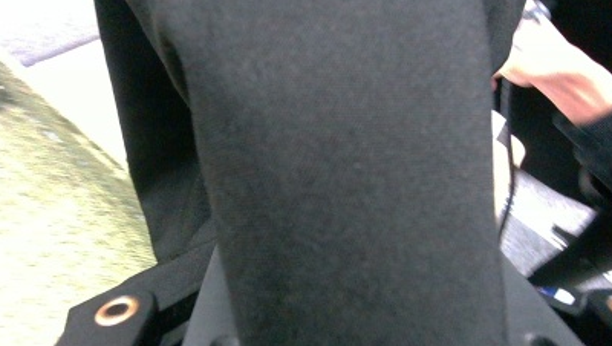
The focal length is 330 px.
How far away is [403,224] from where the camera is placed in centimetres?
5.2

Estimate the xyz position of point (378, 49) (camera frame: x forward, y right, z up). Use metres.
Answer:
(0.052, 0.011, 0.019)

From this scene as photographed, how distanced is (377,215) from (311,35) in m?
0.030

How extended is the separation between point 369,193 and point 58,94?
1.566 feet

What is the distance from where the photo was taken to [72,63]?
42.9 centimetres

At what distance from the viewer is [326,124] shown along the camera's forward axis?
0.171 feet

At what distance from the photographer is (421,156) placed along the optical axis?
0.171 ft

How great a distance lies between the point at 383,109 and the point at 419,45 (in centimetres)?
1.2

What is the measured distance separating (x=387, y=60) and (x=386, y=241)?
0.093ft

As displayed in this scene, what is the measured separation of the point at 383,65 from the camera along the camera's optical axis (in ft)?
0.170

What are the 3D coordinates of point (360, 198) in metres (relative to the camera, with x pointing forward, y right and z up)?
(0.052, 0.009, -0.004)

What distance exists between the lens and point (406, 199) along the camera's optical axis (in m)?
0.052

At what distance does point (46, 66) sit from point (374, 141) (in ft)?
1.688

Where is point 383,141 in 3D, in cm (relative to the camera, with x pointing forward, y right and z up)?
(5.2, 1.2, 0.5)

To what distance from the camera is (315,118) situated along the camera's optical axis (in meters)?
0.052

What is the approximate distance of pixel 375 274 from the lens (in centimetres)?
5.2

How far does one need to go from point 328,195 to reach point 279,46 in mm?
25

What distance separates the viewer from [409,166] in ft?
0.171
